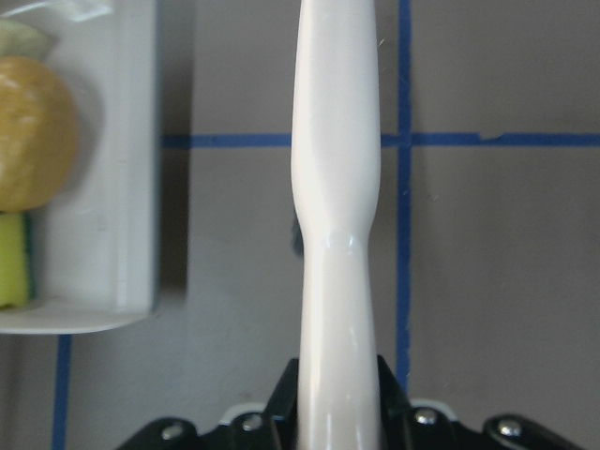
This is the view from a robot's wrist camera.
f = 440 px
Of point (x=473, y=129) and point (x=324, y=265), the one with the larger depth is point (x=473, y=129).
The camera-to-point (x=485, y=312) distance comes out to 30.2 cm.
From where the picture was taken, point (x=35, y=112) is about 27.9 cm away.
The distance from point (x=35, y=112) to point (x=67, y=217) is 7.6 cm.
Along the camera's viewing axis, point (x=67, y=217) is 31.5 cm out.
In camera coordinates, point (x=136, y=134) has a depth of 31.6 cm.
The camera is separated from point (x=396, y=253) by 30.7 cm.
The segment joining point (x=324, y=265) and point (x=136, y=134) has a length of 22.7 cm.
